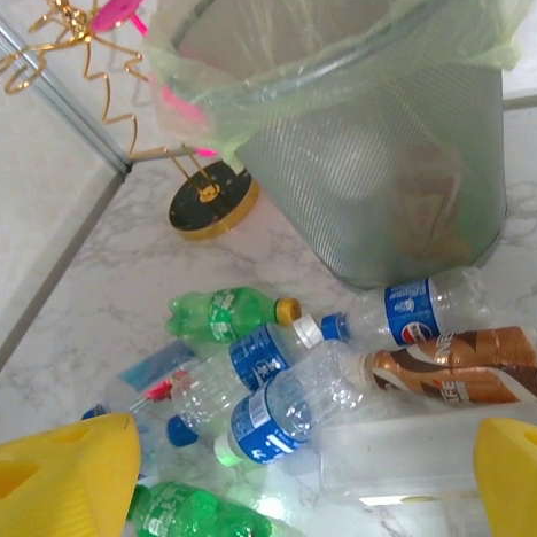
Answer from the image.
In the image, the sideways direction away from the blue cap at (180, 436) for the gripper is right.
As the camera sees it, getting the green bottle at (224, 316) to the blue cap at (180, 436) takes a move of 3.8 cm left, 11.6 cm down and 3.5 cm back.
Compared with the jaws, the yellow cap at (287, 306) is further to the left in the image.
The vertical direction in the picture that takes the pale blue label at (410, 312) to the blue cap at (180, 436) is down.
direction to move the pale blue label to reach the green bottle, left or right: left
In image terms, the vertical direction the blue cap at (180, 436) must move to reach the yellow cap at (287, 306) is up.
